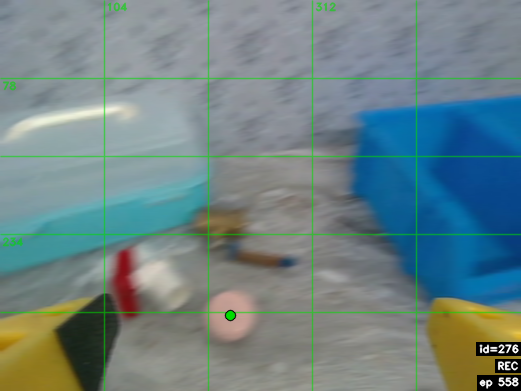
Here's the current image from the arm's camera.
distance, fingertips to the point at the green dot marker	0.224 m
